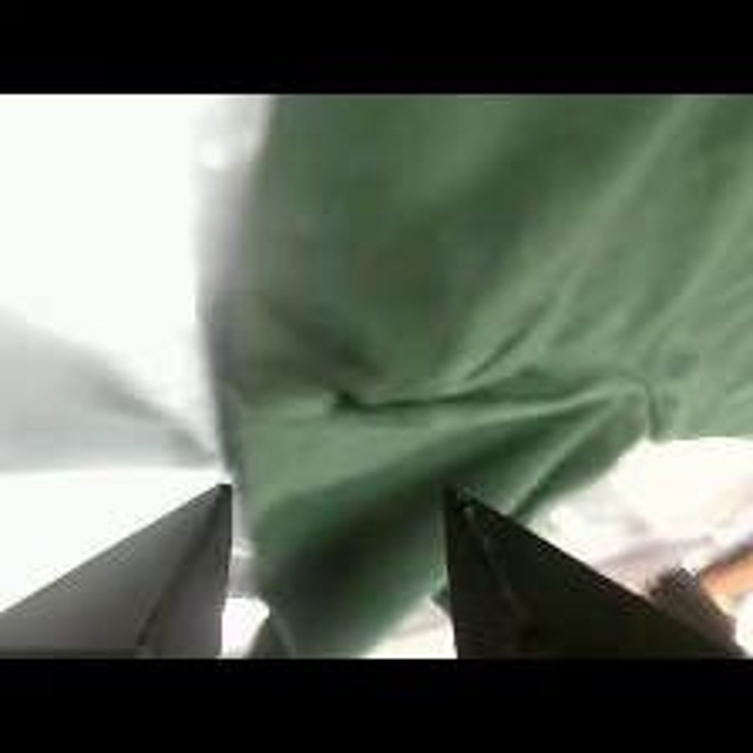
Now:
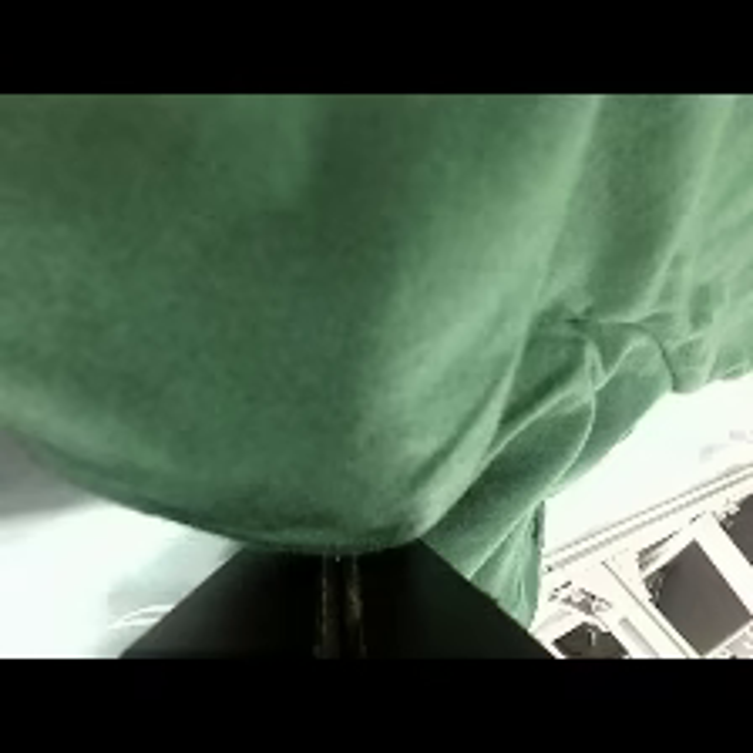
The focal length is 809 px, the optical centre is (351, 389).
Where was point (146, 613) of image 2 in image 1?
[246, 546]
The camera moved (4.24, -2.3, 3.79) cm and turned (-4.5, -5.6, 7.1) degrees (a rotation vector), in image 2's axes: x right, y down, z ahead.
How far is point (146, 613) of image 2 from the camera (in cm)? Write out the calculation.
In image 1: (246, 546)
Lens distortion: small
Without the rotation = (246, 546) rotated by (4.5, 5.6, -7.1) degrees = (342, 487)
Disparity in x = 342 - 146 = 196 px
Pixels from centre = 342 - 351 = -9 px
Depth = (focal length × move right - pixels from centre × move ahead) / disparity = (809 × 4.24 - (-9) × 3.79) / 196 = (3430.16 - (-34.11)) / 196 = 3464.27 / 196 = 17.7 cm
